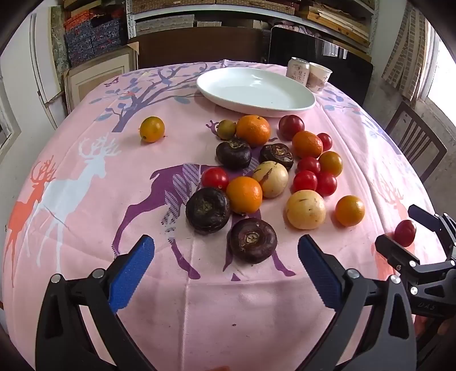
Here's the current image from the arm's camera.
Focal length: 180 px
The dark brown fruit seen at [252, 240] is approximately 4.1 centimeters in width.
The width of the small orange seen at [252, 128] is 4.5 centimeters.
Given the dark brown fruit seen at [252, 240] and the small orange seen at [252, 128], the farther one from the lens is the small orange.
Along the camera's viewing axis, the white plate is 35.1 centimeters out.
